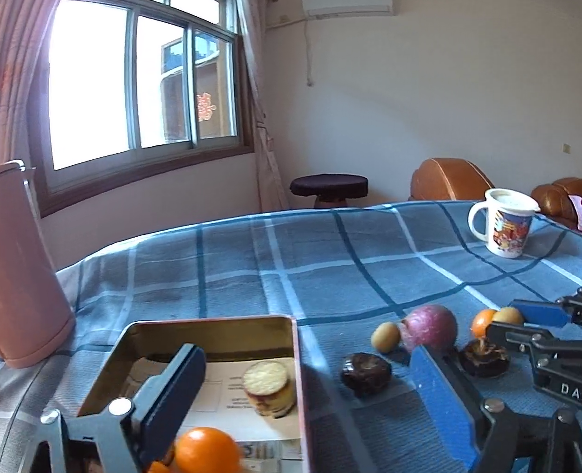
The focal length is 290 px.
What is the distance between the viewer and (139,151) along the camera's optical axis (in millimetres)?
1270

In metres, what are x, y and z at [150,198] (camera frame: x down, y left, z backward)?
(-0.209, 0.718, -1.318)

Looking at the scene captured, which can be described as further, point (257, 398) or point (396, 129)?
point (396, 129)

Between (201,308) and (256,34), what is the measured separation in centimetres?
236.4

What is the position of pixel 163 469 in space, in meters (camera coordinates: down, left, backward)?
(0.128, 0.076, -0.109)

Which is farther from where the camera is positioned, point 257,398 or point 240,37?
point 240,37

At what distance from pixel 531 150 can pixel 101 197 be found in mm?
3163

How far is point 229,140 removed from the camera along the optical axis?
6.948 feet

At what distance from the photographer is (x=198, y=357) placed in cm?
10.5

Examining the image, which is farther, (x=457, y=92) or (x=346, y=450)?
(x=457, y=92)

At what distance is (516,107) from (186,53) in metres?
2.685

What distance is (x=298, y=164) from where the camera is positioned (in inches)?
101.90

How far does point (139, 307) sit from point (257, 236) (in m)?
0.189

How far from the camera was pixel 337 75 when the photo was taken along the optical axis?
7.259 ft

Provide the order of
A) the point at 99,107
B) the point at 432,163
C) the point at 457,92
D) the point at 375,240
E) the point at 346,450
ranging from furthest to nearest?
1. the point at 457,92
2. the point at 432,163
3. the point at 99,107
4. the point at 375,240
5. the point at 346,450

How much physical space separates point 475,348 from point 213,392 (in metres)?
0.215

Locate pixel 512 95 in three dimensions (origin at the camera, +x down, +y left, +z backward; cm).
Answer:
(-135.0, -192.5, -173.2)

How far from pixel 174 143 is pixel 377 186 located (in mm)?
1729

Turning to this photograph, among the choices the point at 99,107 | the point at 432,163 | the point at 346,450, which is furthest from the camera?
the point at 432,163

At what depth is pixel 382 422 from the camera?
0.509 ft

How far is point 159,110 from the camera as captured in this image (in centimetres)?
143.8

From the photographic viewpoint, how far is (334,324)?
0.865 ft

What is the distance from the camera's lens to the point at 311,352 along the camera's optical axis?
22.9 centimetres
